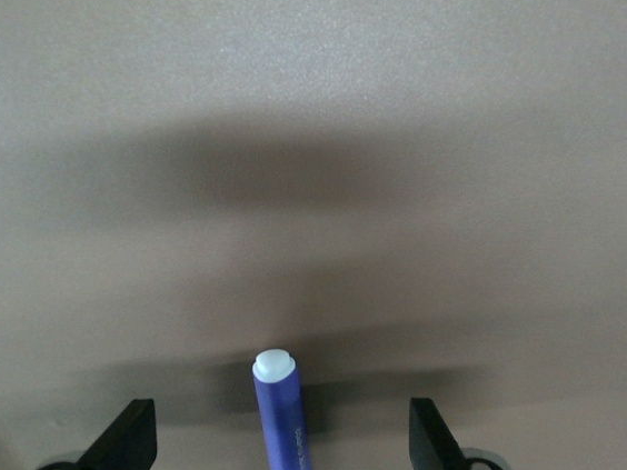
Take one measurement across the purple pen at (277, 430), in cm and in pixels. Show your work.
Real size ≈ 1.5 cm
Opposite edges: (263, 433), (303, 426)
Size in the image = √((303 − 263)² + (433 − 426)²) = 41 px
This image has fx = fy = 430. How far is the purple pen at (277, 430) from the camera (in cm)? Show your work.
Depth = focal length × real size ÷ size in the image = 430 × 1.5 ÷ 41 = 15.7 cm
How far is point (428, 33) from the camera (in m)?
0.122
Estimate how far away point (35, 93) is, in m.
0.126
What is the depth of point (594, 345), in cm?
15.5
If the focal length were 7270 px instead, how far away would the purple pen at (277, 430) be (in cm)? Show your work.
Depth = focal length × real size ÷ size in the image = 7270 × 1.5 ÷ 41 = 266.0 cm
